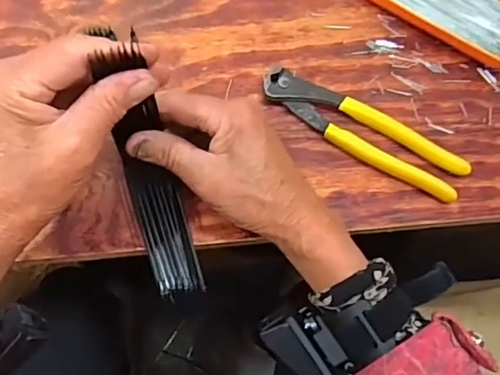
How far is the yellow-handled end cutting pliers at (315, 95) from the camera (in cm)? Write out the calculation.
Edges: (263, 86), (456, 190)
Physical size parallel to the image plane ~ 16.9 cm
Apparent size = sqrt((456 - 263)**2 + (190 - 86)**2) = 219 px
Focal length ~ 540 px
Distance from the camera = focal length * physical size / apparent size = 540 * 16.9 / 219 = 41.7 cm
